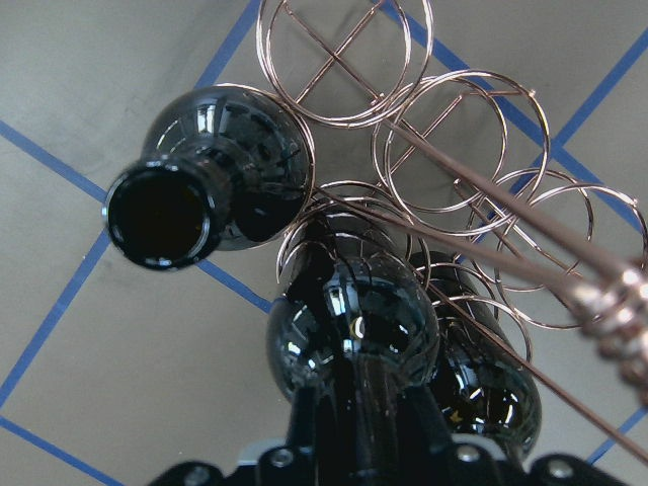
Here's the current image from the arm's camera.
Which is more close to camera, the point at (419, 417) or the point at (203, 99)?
Going with the point at (419, 417).
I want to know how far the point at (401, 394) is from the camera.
Close to 138 millimeters.
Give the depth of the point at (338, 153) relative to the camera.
Somewhere near 356 millimeters.
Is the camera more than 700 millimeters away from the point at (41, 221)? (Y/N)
N
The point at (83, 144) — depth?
Its depth is about 354 millimeters.
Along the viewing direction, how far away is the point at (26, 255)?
That's 379 millimeters.
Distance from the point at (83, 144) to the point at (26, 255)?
approx 107 millimeters
